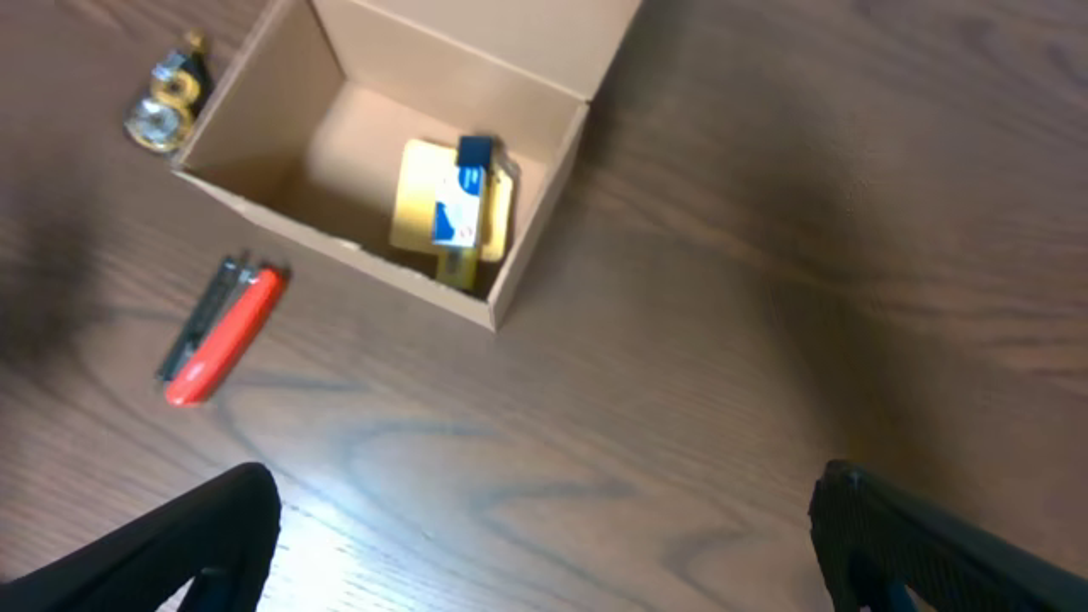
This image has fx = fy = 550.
how far away is the box located at (x=361, y=75) from the camera in this shot
[a] 40.6 cm [b] 64.6 cm
[a]

What depth does the camera see the red stapler located at (x=243, y=291) at?
[a] 37.0 cm [b] 18.1 cm
[a]

Guess the length of the red stapler located at (x=243, y=291).
[a] 25.9 cm [b] 10.2 cm [c] 16.2 cm
[b]

Width of the red stapler located at (x=243, y=291) greater than 8.5 cm?
[a] No [b] Yes
[a]

